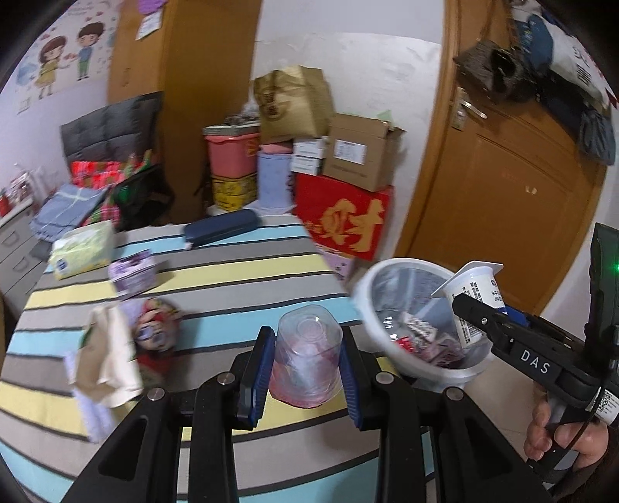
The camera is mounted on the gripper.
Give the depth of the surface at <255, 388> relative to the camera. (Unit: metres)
0.074
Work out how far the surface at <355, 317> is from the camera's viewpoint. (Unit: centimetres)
29.1
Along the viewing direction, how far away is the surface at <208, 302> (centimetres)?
28.3
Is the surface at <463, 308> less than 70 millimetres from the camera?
No
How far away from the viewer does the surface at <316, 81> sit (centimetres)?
70.0
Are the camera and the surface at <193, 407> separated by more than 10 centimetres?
No
